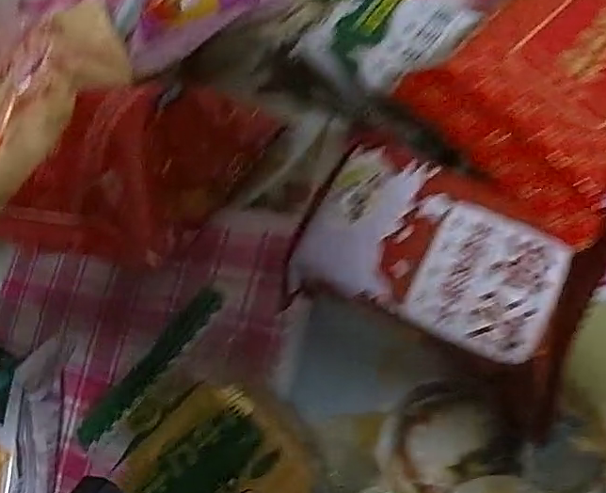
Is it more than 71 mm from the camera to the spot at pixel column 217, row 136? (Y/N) Y
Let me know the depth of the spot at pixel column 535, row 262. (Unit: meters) Roughly 0.122 m.
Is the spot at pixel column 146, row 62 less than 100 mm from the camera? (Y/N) N
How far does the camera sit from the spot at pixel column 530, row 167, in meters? 0.127 m from the camera.
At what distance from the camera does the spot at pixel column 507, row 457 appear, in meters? 0.129 m from the camera.
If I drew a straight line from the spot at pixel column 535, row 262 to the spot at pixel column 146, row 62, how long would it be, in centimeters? Roughly 14.5 cm in a straight line.
